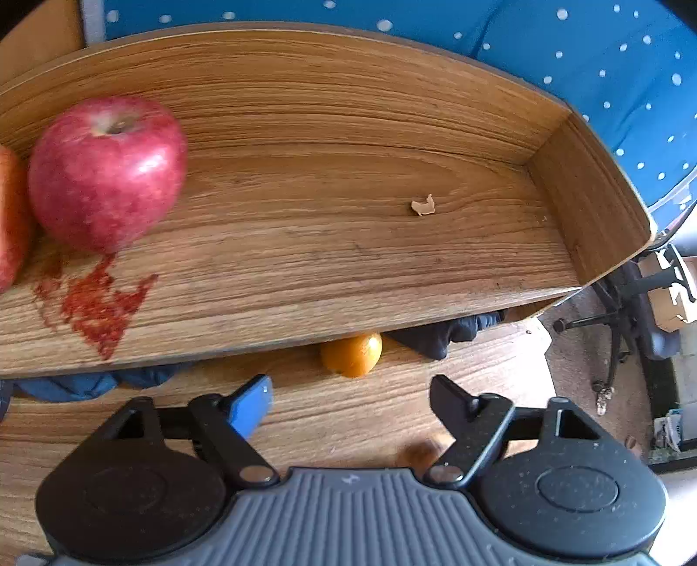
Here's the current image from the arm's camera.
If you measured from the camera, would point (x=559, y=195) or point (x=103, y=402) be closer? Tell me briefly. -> Point (x=103, y=402) sits closer.
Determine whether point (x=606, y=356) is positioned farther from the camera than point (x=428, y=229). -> Yes
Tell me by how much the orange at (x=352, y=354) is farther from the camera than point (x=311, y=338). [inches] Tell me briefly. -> Around 1.6 in deeper.
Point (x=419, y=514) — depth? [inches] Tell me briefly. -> 1.9 in from the camera.
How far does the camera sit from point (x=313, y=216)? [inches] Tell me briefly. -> About 5.6 in.
